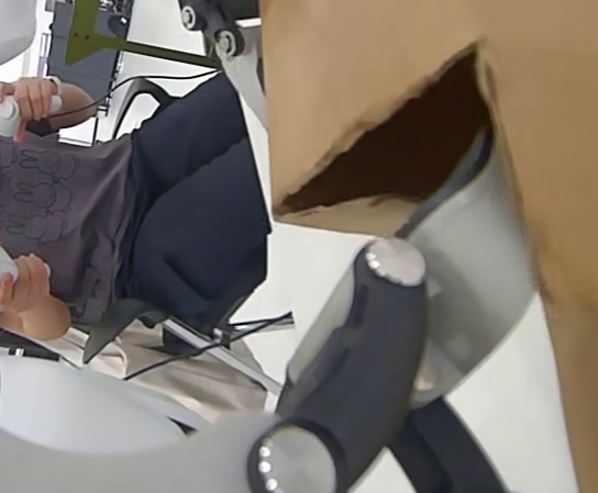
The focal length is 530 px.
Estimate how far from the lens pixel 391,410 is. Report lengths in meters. ~0.080 m
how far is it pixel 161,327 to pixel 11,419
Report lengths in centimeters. ~55.8 cm
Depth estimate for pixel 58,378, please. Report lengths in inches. ~18.4 in
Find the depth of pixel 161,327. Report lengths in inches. ~38.1 in
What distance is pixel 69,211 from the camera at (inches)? ~33.6 in
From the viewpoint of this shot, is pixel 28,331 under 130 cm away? yes
